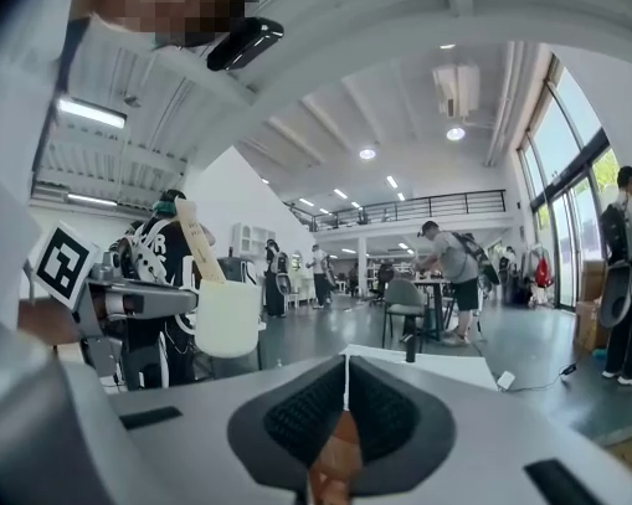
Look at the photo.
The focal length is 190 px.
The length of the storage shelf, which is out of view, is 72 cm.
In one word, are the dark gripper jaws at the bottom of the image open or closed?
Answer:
Closed
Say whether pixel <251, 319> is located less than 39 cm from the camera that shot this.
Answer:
Yes
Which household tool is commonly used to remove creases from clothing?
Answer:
An iron
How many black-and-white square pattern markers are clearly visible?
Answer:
There is one such marker.
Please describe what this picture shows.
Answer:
A wide-angle view from a gripper shows a pale cup and a black-and-white square marker in a spacious white hall where several people are standing or working.
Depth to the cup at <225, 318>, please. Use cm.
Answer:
Approx. 22 cm
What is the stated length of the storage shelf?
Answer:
72 cm
